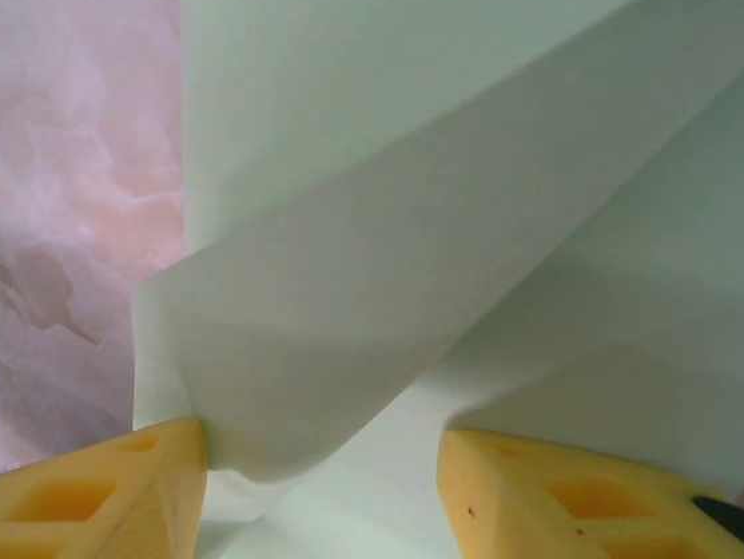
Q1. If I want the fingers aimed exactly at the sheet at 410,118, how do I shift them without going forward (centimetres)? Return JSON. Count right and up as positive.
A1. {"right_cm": 1.0, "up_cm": 5.8}

